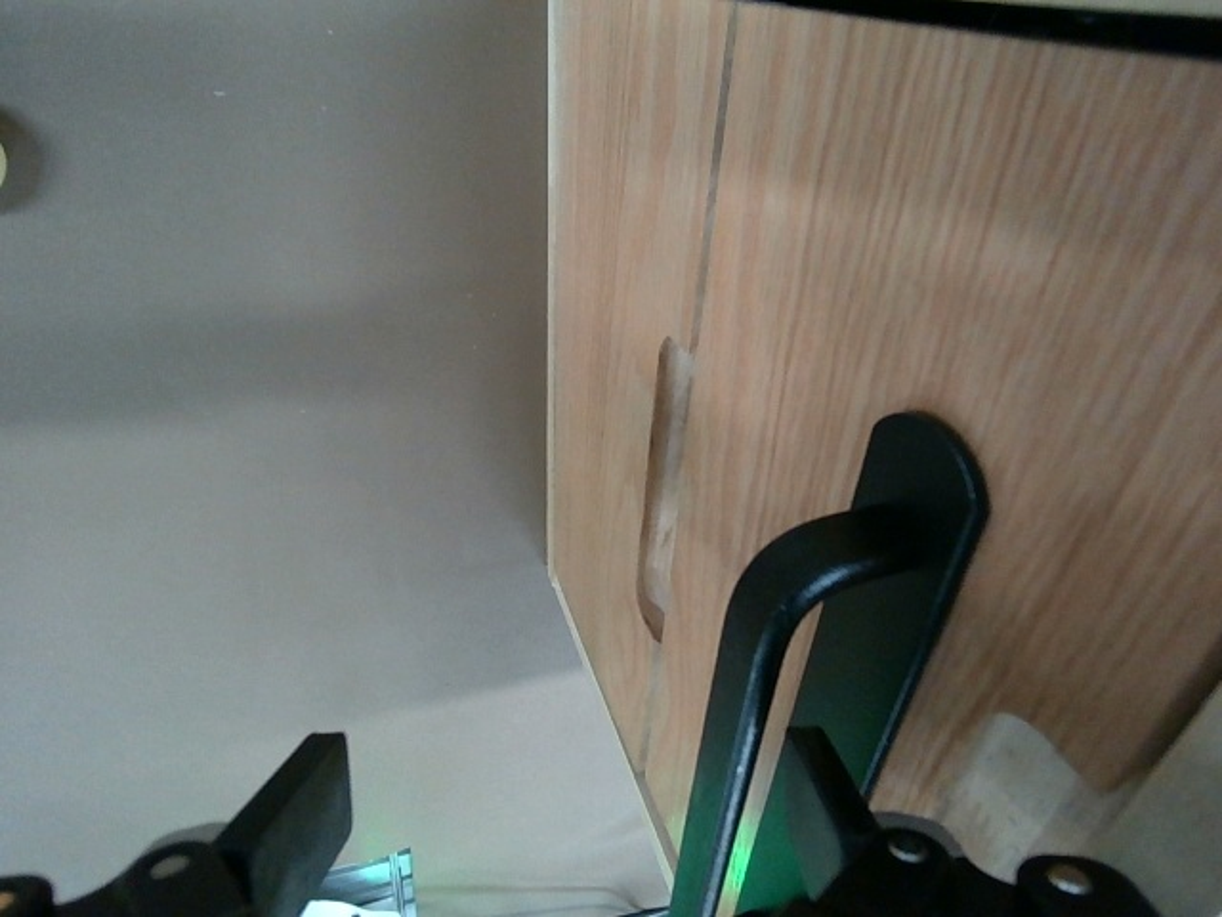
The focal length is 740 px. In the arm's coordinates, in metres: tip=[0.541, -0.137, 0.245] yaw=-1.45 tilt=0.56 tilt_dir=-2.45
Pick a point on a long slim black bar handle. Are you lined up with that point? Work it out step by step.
Long slim black bar handle: pixel (810, 669)
Spot straight below the gripper: (420, 294)
Error right in the picture ≈ 0.058 m
Error up in the picture ≈ -0.003 m
Picture right, in the arm's axes = (cos(yaw), sin(yaw)) = (cos(-1.45), sin(-1.45)) = (0.121, -0.993)
Picture up, in the arm's axes = (-sin(yaw), cos(yaw)) = (0.993, 0.121)
Move = error right × picture right + error up × picture up = 0.058 × (0.121, -0.993) + (-0.003) × (0.993, 0.121) = (0.004, -0.058) m
Goal = tip + move = (0.541, -0.137) + (0.004, -0.058) = (0.545, -0.195) m
Distance to move = √(0.004² + (-0.058)²) = 0.058 m
Lined up (within 0.02 m)? 0.058 ≥ 0.02, so no
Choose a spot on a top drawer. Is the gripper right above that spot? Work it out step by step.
Top drawer: pixel (898, 287)
Spot straight below the gripper: (420, 294)
Error right in the picture ≈ 0.069 m
Error up in the picture ≈ 0.086 m
Picture right, in the arm's axes = (cos(yaw), sin(yaw)) = (cos(-1.45), sin(-1.45)) = (0.121, -0.993)
Picture up, in the arm's axes = (-sin(yaw), cos(yaw)) = (0.993, 0.121)
Move = error right × picture right + error up × picture up = 0.069 × (0.121, -0.993) + 0.086 × (0.993, 0.121) = (0.094, -0.058) m
Goal = tip + move = (0.541, -0.137) + (0.094, -0.058) = (0.635, -0.195) m
Distance to move = √(0.094² + (-0.058)²) = 0.110 m
Lined up (within 0.02 m)? 0.110 ≥ 0.02, so no
